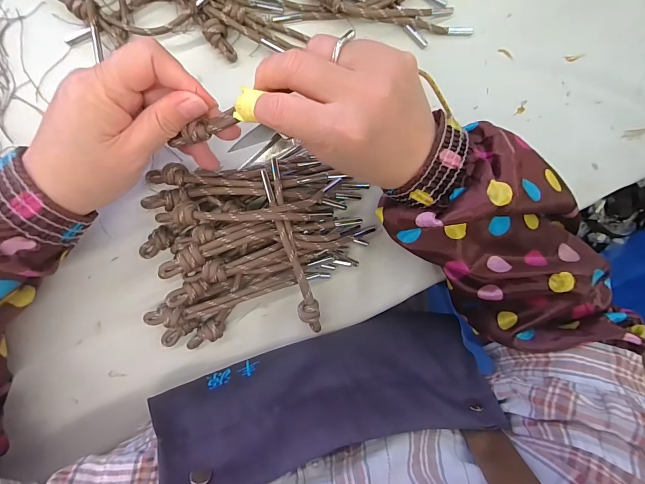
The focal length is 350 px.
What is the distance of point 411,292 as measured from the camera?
0.309 metres

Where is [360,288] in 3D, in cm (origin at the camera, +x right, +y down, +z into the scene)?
(3.2, 3.9, 30.0)

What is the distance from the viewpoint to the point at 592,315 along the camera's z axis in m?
0.274

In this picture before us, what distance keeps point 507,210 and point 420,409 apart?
0.145 meters

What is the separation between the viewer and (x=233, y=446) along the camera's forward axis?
22.4 centimetres

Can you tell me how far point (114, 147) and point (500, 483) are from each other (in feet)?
0.990

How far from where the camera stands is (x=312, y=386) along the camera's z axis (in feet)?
0.828

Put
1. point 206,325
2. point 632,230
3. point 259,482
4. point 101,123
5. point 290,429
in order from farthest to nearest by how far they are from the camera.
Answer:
1. point 632,230
2. point 206,325
3. point 290,429
4. point 259,482
5. point 101,123

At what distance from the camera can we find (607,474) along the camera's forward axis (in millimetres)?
214

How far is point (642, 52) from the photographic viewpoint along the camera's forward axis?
1.118ft

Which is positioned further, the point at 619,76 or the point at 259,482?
the point at 619,76

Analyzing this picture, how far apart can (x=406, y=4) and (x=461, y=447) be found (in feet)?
1.151

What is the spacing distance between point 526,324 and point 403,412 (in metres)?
0.120

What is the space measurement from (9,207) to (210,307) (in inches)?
5.15

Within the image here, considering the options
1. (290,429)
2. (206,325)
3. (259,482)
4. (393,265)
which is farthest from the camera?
(393,265)

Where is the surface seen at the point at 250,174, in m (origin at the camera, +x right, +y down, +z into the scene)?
(-0.054, -0.051, 0.265)

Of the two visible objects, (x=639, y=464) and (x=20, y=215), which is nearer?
(x=20, y=215)

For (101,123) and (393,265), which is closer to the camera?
(101,123)

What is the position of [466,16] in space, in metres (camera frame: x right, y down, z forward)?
(0.126, -0.197, 0.310)

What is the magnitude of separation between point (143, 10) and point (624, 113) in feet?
1.403

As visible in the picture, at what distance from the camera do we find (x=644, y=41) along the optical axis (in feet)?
1.121

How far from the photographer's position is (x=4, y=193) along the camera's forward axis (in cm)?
18.9

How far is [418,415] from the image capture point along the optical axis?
0.240 metres
